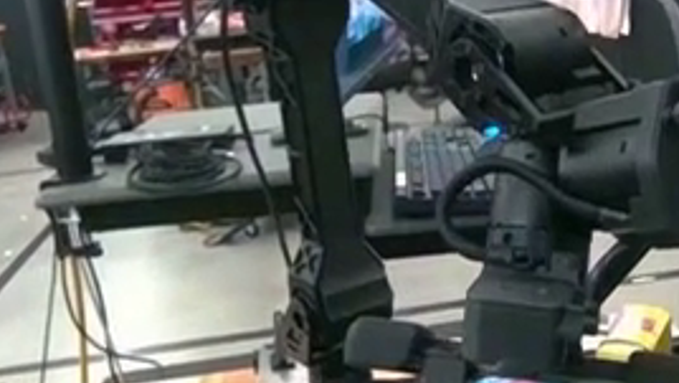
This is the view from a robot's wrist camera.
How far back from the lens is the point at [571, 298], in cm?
38.1
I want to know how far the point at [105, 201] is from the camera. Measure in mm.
1133
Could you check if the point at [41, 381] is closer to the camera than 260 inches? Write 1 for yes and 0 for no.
1
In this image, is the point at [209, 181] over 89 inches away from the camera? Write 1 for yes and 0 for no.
0
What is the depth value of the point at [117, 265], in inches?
152.6
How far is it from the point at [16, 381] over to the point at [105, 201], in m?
1.962
